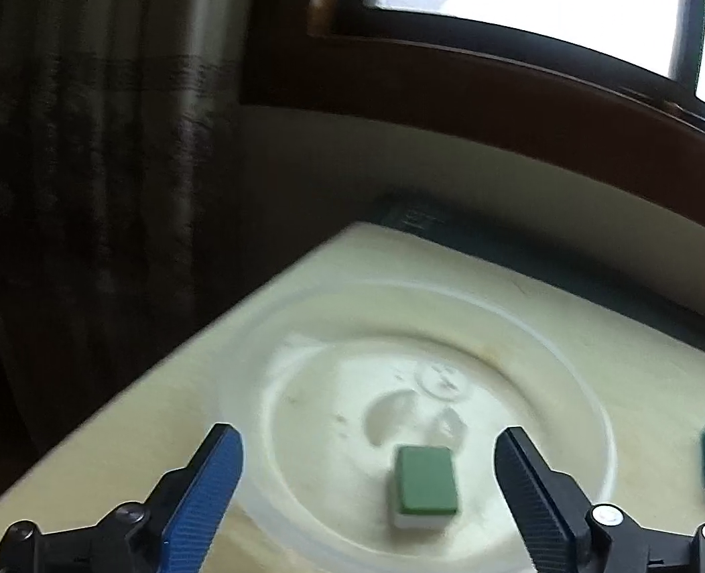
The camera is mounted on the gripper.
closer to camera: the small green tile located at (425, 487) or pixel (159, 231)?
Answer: small green tile located at (425, 487)
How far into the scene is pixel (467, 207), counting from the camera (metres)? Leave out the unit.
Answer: 0.513
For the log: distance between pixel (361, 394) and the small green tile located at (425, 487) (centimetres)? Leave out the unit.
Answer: 8.4
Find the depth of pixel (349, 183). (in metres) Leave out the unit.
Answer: 0.575
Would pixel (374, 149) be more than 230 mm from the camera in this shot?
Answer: yes
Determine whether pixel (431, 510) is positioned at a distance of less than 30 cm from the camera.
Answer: yes
